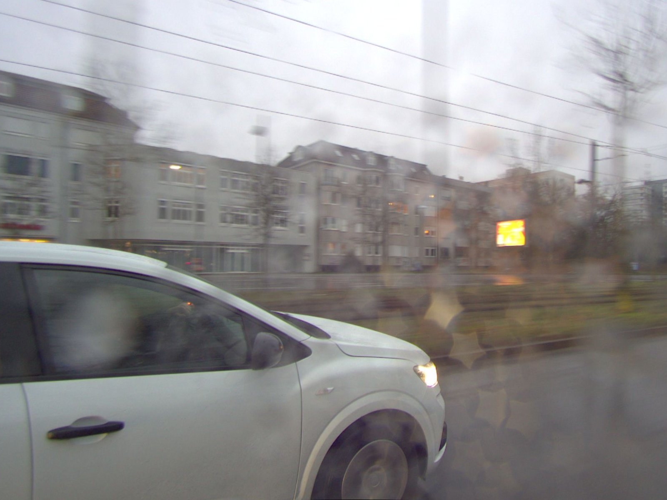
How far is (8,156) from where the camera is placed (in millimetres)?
36116

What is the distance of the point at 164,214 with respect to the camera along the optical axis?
125 feet

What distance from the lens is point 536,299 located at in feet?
40.8

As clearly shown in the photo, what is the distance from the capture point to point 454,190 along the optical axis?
6616 centimetres

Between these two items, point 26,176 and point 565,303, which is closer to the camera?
point 565,303

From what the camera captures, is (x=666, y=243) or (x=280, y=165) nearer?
(x=280, y=165)

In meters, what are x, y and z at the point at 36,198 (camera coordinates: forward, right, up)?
(32.25, -22.11, 3.69)

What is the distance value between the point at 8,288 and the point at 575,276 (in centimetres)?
2494

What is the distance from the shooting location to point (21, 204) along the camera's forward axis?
36672 millimetres

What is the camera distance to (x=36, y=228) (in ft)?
122

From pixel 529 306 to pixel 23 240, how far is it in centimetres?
4090

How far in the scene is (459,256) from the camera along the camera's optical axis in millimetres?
64371

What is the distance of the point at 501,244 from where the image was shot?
42.0 meters

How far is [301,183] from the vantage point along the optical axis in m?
50.5

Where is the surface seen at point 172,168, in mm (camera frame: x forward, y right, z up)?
(38307, -14504, 7068)

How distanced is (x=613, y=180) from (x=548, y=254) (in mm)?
39702

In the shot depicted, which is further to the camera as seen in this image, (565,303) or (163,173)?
(163,173)

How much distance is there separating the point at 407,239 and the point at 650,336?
50.9 m

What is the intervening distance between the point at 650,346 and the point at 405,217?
52.0 meters

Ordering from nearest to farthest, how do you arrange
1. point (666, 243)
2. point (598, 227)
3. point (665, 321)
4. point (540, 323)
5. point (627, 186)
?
point (540, 323), point (665, 321), point (627, 186), point (598, 227), point (666, 243)

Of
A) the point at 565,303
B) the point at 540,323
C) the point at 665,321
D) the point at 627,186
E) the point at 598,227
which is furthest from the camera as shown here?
the point at 598,227

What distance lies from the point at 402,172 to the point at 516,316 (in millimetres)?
48800

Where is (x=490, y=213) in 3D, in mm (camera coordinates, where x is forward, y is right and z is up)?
(55995, 22013, 4945)
